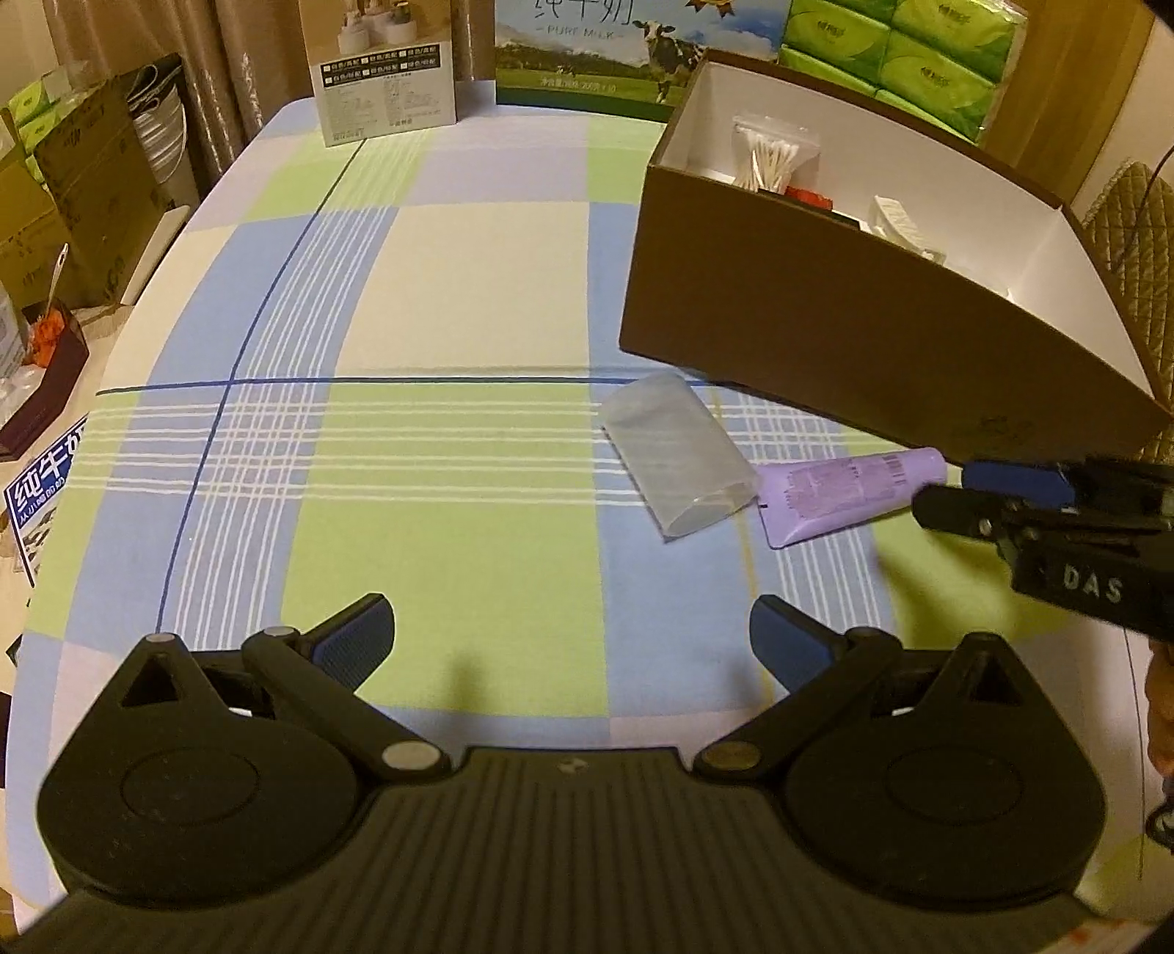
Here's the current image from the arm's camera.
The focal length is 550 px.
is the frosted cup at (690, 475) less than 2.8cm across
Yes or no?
No.
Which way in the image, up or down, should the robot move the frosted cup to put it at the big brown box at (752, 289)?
up
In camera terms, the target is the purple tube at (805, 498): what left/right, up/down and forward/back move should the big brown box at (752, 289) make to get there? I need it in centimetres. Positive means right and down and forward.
3.0, 9.9, 1.5
